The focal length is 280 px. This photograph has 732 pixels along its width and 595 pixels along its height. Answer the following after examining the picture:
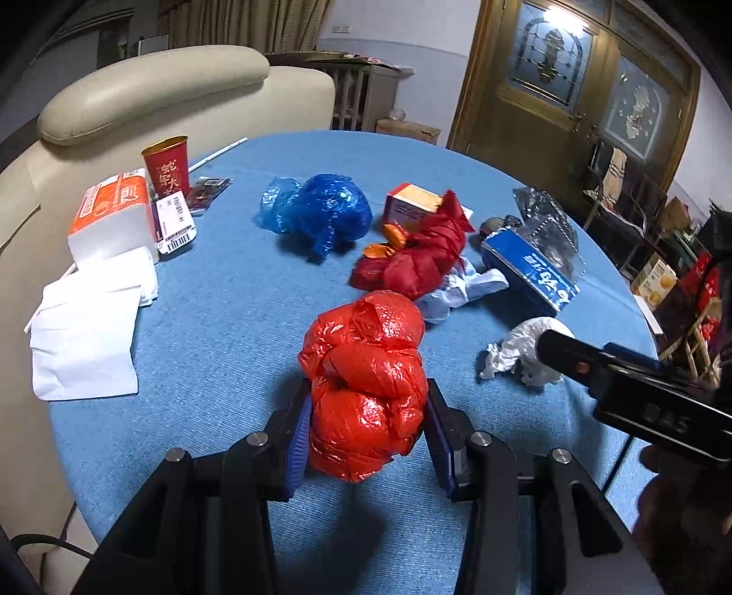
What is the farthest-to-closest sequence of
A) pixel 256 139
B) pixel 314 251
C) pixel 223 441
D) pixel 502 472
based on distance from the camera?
1. pixel 256 139
2. pixel 314 251
3. pixel 223 441
4. pixel 502 472

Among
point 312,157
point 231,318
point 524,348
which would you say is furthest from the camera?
point 312,157

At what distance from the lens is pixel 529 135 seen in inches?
69.78

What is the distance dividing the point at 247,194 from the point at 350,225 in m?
0.192

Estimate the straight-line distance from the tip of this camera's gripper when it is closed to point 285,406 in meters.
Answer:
0.058

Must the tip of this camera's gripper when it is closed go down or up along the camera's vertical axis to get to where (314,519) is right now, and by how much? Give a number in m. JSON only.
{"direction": "down", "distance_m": 0.073}

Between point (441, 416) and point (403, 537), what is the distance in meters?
0.090

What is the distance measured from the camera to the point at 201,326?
0.186 meters

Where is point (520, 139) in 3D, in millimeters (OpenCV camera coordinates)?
(1378, -1546, 1839)

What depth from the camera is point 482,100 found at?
1.733 meters

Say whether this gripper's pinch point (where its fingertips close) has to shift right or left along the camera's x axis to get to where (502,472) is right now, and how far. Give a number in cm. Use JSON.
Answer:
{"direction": "right", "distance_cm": 3.7}

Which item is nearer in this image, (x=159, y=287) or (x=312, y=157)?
(x=159, y=287)

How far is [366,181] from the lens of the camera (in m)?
0.383

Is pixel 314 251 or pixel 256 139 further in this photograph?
pixel 256 139

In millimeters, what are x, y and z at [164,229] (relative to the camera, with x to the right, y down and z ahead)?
(-210, -90, 231)

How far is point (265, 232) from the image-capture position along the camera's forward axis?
26.9cm

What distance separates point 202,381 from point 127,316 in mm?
83

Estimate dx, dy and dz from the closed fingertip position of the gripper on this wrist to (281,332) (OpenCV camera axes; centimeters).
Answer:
(-5.9, -2.2, 6.3)

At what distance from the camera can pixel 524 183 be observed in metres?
2.113

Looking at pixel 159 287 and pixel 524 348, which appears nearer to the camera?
pixel 524 348

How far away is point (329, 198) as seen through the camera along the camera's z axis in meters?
0.213

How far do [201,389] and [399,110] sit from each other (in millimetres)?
2595

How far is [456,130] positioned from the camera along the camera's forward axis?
1.991 metres

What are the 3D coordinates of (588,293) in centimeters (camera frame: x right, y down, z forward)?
(29.9, -2.9, 28.7)

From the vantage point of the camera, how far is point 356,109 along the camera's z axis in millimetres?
1617

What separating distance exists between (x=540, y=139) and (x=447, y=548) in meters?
2.777

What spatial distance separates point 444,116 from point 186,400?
2.674 metres
